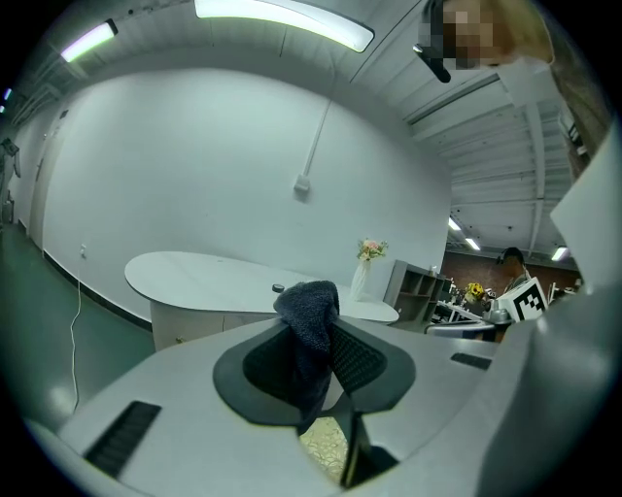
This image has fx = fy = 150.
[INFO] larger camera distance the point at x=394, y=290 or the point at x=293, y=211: point at x=394, y=290
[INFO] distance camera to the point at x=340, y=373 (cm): 8.2
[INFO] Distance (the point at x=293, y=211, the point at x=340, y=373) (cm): 91.3
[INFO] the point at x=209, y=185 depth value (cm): 75.6
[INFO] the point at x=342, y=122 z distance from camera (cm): 95.7
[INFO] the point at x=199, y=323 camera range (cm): 35.2
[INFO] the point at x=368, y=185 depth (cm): 107.4
